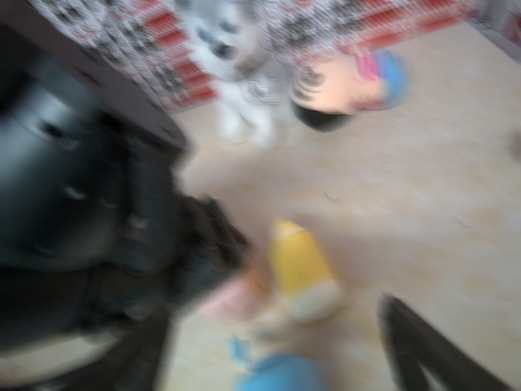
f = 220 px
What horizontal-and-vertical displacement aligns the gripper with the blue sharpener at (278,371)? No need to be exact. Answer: right by 1 mm, then down by 89 mm
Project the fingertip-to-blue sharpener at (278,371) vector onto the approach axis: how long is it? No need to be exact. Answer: 24 mm
